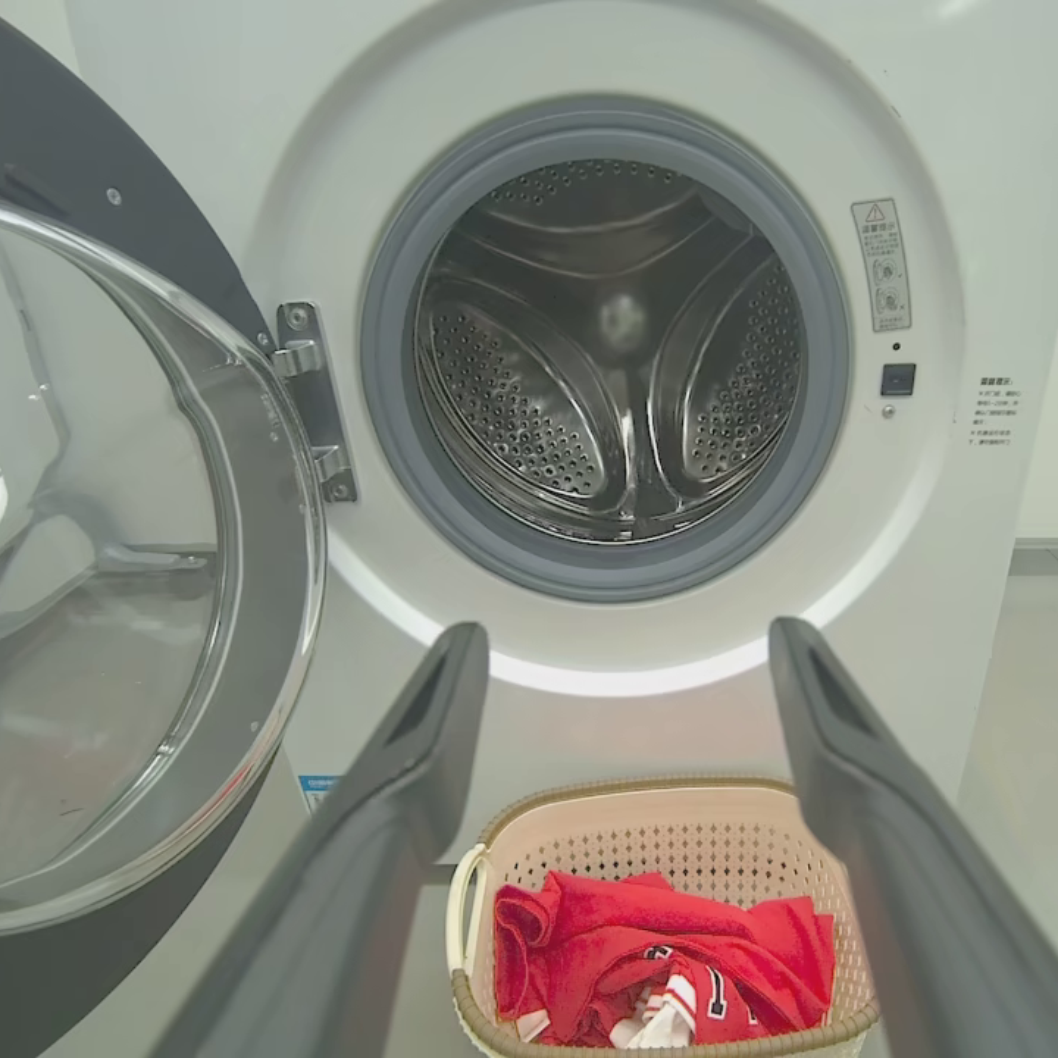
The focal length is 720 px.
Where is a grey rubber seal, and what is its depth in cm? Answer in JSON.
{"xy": [573, 130], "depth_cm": 41.4}
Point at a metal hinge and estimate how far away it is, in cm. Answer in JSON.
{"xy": [299, 357], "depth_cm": 45.5}
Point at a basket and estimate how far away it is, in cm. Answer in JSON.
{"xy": [710, 832], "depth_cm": 57.6}
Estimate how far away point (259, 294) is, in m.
0.45
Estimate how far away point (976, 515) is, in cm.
46.8
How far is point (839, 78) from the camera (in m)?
0.36
